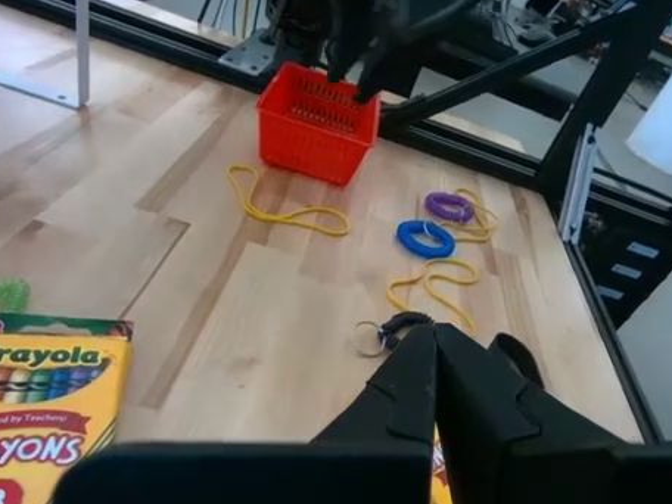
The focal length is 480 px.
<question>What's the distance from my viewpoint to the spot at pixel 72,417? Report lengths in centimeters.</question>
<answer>Depth: 22.7 centimeters.</answer>
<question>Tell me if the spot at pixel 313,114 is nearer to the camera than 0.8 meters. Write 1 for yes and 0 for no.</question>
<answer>1</answer>
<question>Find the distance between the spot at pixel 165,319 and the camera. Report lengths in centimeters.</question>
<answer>Approximately 30.1 centimeters.</answer>
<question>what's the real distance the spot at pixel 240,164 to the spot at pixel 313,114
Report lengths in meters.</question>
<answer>About 0.152 meters.</answer>
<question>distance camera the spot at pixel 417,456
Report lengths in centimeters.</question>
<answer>The camera is 3.5 centimeters from the spot at pixel 417,456.</answer>
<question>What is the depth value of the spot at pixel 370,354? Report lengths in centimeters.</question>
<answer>The spot at pixel 370,354 sits about 32.0 centimeters away.</answer>
